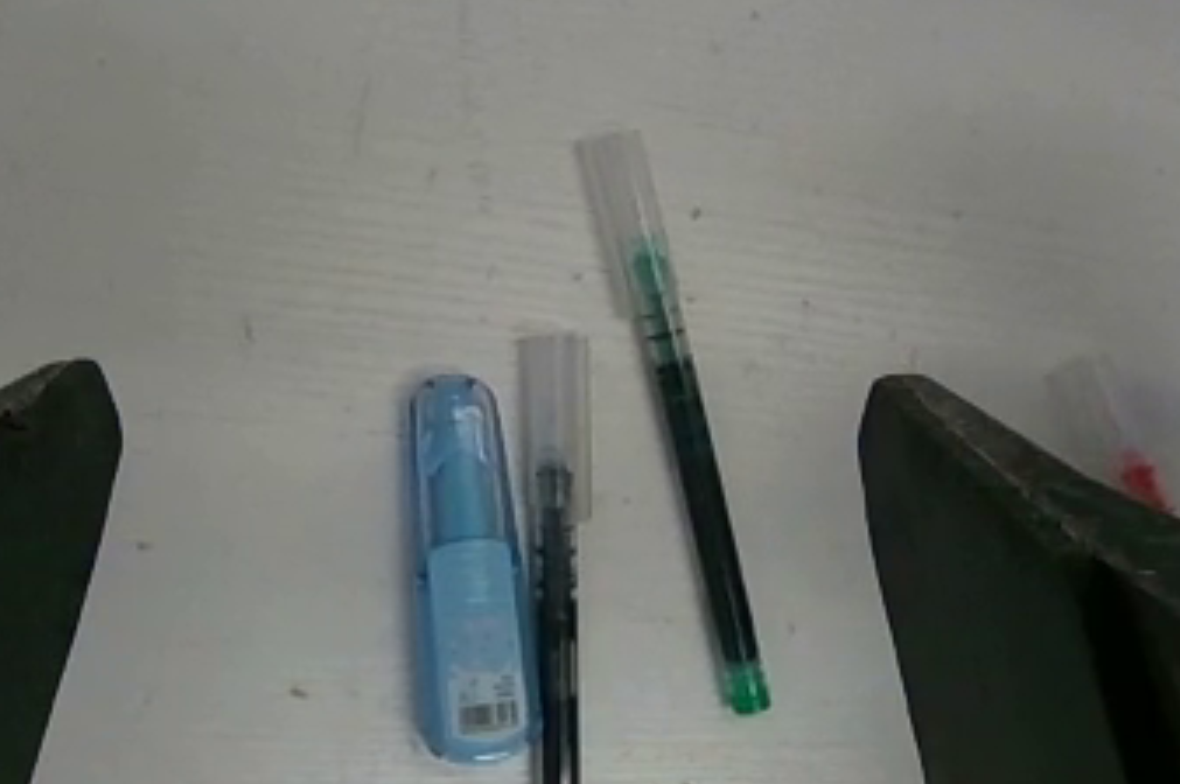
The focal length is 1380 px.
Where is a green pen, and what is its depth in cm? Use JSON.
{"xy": [691, 481], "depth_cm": 32.5}
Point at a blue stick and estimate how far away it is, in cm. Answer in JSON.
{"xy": [460, 603], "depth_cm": 30.3}
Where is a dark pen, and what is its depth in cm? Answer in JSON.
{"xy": [554, 691], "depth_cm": 31.3}
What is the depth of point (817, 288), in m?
0.344
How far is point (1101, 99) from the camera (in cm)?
36.9
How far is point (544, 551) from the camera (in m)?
0.317
